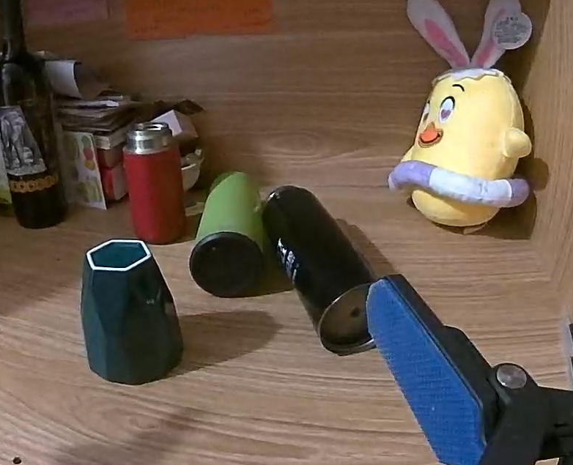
Q: What's the range from the camera to the point at [55, 192]? A rough figure will do.
A: ~50 cm
Q: How far apart, point to point, are the point at [357, 3] and the papers @ [96, 113]? A rough figure will do.
A: ~36 cm
Q: How much distance separates the camera from the point at [471, 0]? A rough figure will do.
A: ~49 cm
Q: In this photo, does the wine bottle @ [25, 135] lie less than 20 cm from the point the shot was taken from?
A: no
Q: Which is nearest the camera out of the papers @ [96, 113] and the point at [152, 409]?
A: the point at [152, 409]
Q: What depth does the camera see the point at [349, 356] at? A rough figure will do.
A: ~33 cm
Q: How far into the scene is the point at [74, 269], counting from the camera? A rough figure will do.
A: ~43 cm
